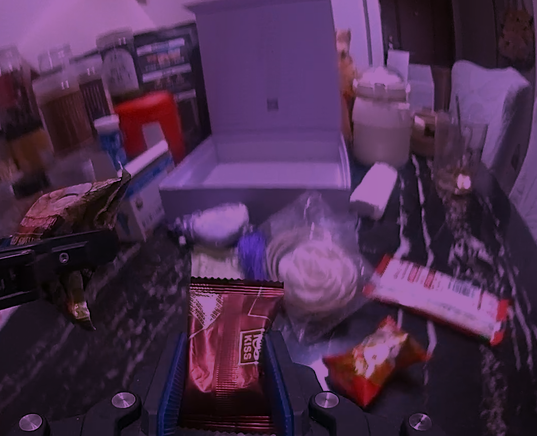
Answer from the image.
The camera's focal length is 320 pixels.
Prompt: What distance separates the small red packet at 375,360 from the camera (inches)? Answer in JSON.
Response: {"value_in": 6.9}

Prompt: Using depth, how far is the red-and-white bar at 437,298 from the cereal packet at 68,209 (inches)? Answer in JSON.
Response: {"value_in": 11.0}

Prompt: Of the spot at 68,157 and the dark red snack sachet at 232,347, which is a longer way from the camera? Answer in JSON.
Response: {"value": "spot at 68,157"}

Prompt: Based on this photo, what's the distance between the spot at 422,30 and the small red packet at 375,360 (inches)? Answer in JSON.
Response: {"value_in": 161.2}

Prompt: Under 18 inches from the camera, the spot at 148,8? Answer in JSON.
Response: {"value": false}

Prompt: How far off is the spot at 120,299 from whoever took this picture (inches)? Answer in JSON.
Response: {"value_in": 11.0}

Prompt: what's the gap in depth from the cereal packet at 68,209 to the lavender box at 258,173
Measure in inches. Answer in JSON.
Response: {"value_in": 14.3}

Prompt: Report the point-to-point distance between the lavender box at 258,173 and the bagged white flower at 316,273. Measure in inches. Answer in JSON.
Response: {"value_in": 11.4}

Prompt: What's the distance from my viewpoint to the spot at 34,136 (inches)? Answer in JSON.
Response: {"value_in": 14.5}

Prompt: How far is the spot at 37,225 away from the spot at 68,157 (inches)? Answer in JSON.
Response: {"value_in": 9.4}

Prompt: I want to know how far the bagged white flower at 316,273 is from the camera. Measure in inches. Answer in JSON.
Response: {"value_in": 9.6}

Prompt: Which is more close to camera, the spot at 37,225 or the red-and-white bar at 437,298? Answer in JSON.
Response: {"value": "spot at 37,225"}

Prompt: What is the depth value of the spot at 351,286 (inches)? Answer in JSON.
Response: {"value_in": 9.2}

